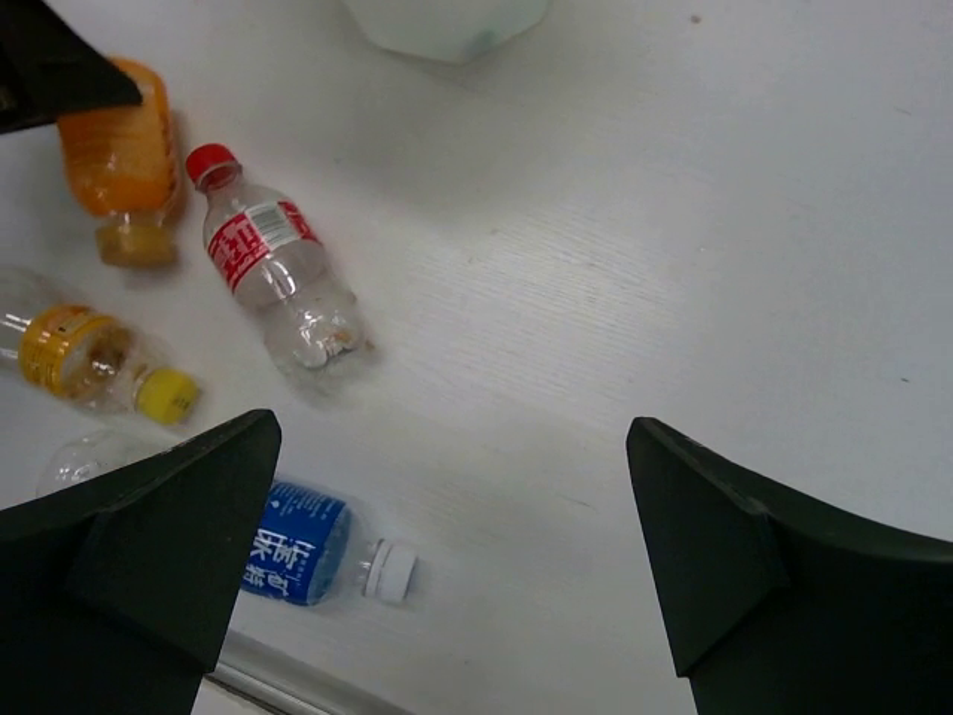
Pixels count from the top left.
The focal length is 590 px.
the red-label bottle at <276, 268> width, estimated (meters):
0.06
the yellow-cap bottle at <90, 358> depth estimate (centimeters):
35
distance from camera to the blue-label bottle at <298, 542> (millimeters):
305
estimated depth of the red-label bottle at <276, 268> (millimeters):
330
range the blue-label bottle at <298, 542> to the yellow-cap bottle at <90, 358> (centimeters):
17
